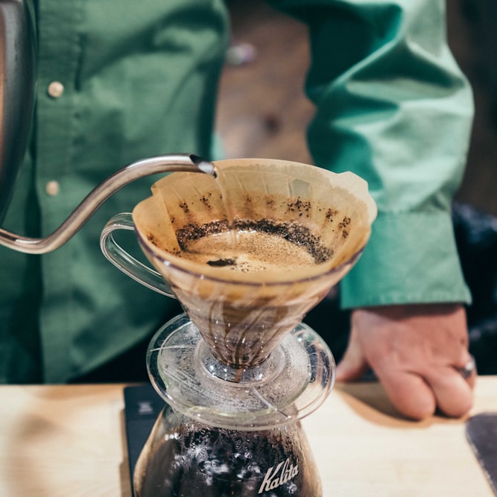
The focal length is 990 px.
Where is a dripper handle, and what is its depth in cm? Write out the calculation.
Position in the image: (127, 258)
Opposite edges: (106, 225), (174, 298)
Span in the image = √((174 − 106)² + (298 − 225)²) = 100 px
True span ≈ 5.5 cm
Depth = focal length × true span / span in the image = 990 × 5.5 / 100 = 54.5 cm
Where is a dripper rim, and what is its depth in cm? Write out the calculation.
Position in the image: (247, 282)
Opposite edges: (147, 255), (346, 271)
Span in the image = √((346 − 147)² + (271 − 255)²) = 200 px
True span ≈ 9.3 cm
Depth = focal length × true span / span in the image = 990 × 9.3 / 200 = 46.0 cm
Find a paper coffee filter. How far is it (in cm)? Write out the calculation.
Position in the image: (260, 203)
Opposite edges: (133, 214), (374, 214)
Span in the image = 374 − 133 = 241 px
True span ≈ 12.3 cm
Depth = focal length × true span / span in the image = 990 × 12.3 / 241 = 50.5 cm
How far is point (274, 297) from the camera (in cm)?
45.4
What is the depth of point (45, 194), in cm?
71.7
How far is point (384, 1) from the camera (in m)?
0.709
